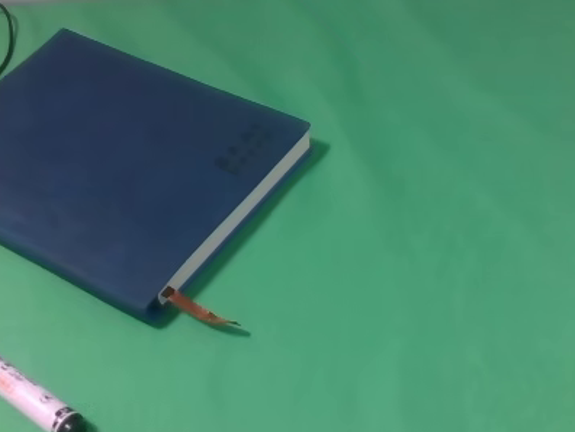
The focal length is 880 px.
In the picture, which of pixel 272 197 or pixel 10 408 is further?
pixel 272 197

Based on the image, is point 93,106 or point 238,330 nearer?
point 238,330

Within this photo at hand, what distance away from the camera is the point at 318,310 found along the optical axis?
17.75 inches

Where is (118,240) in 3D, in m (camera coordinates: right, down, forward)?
(-0.092, 0.013, 0.479)

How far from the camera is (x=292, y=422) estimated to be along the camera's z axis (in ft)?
1.339

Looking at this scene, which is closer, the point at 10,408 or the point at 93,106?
the point at 10,408

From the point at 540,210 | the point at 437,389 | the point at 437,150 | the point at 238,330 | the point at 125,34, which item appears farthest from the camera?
the point at 125,34

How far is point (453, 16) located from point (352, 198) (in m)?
0.185

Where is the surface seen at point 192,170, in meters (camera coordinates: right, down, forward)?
(-0.055, -0.026, 0.509)

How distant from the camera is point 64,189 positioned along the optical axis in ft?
1.678

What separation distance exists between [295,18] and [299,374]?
11.82 inches

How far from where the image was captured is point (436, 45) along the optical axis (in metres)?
0.594

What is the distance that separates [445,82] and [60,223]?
254 millimetres

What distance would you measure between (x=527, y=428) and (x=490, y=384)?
2.7cm

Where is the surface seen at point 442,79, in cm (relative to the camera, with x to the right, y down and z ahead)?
(9.9, -8.7, 56.9)

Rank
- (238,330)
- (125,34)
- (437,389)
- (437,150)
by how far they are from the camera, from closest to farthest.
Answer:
(437,389) → (238,330) → (437,150) → (125,34)

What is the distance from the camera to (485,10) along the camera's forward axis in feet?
2.016

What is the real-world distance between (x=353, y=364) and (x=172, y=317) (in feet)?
0.325

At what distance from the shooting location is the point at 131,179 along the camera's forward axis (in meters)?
0.511

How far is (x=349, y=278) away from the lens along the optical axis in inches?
18.25

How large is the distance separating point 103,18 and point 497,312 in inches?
14.93

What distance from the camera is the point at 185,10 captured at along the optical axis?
65.5cm

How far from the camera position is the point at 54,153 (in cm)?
53.4
